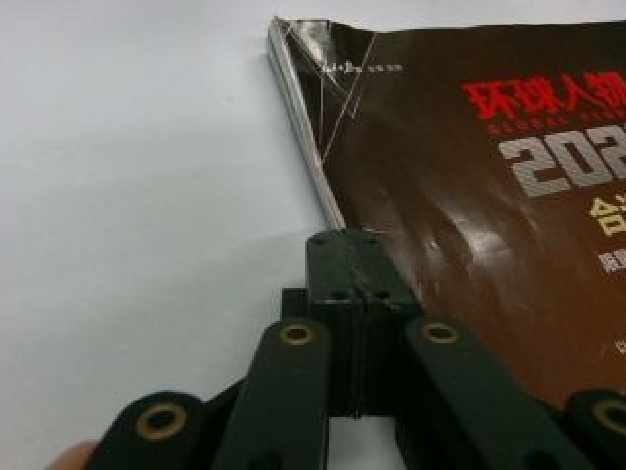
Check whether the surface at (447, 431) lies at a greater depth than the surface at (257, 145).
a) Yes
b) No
b) No
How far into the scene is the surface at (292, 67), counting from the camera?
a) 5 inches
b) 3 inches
a) 5 inches
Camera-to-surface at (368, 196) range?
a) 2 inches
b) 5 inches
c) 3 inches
b) 5 inches
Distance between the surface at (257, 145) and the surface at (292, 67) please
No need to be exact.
1 inch.
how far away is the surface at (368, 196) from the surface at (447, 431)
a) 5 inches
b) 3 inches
b) 3 inches
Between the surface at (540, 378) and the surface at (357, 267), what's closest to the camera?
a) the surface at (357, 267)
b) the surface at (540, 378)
a) the surface at (357, 267)
